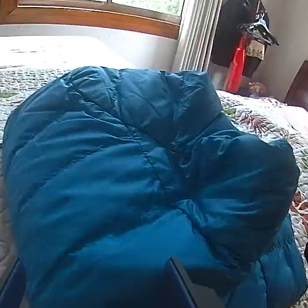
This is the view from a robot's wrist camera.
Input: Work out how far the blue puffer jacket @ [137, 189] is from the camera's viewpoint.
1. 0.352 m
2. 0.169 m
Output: 2
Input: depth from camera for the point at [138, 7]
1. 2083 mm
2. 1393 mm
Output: 1
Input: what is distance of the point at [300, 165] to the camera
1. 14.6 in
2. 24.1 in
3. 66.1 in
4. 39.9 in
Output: 2
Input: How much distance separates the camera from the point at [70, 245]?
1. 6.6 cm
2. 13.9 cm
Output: 2
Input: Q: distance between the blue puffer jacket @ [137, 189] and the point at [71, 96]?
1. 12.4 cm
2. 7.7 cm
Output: 1
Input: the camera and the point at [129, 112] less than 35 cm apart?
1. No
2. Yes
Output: 2
